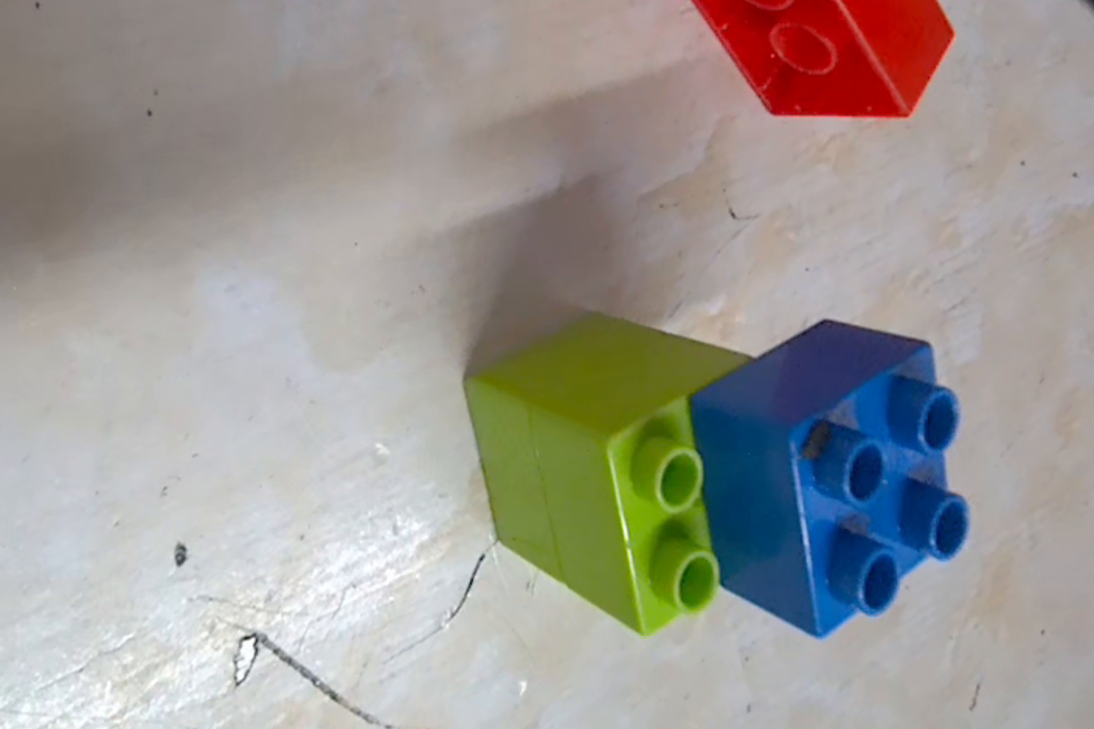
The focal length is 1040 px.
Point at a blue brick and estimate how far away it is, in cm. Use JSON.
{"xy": [830, 427], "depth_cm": 14.3}
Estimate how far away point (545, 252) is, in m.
0.190
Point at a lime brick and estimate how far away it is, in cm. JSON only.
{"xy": [582, 408], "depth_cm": 16.1}
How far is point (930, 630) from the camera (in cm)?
26.3
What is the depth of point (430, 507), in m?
0.183
